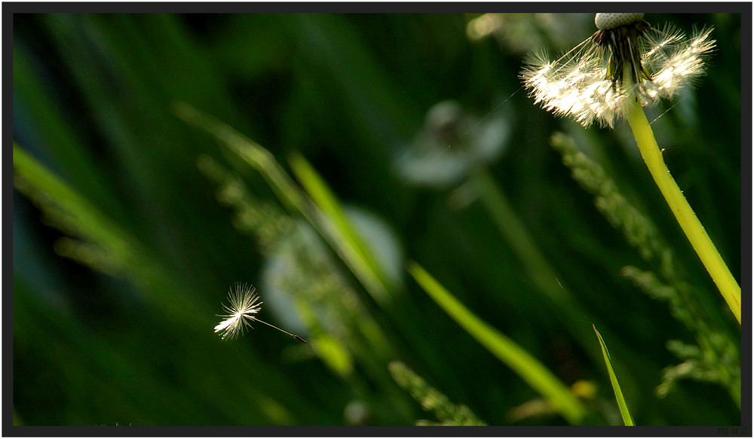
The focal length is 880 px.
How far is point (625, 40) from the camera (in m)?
0.179
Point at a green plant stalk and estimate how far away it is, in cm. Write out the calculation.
Location: (684, 209)
Opposite edges: (631, 99), (740, 324)
Size in the image = √((740 - 631)² + (324 - 99)²) = 250 px
True size ≈ 5.0 cm
Depth = focal length · true size / size in the image = 880 · 5.0 / 250 = 17.6 cm
